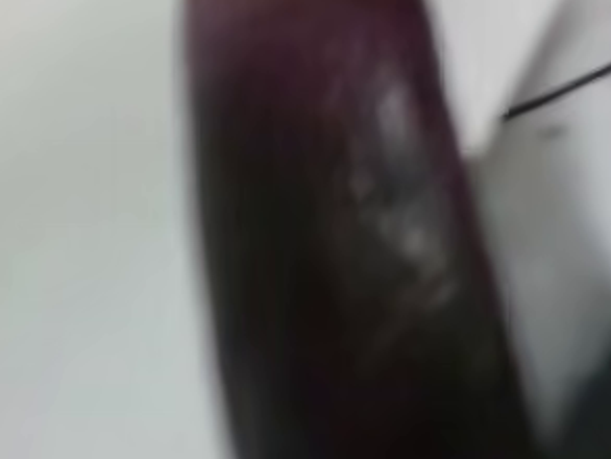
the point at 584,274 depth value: 58.4 centimeters.
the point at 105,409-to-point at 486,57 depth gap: 8.5 centimeters.
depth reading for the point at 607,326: 58.6 centimeters.
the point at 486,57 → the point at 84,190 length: 16.3 centimeters.
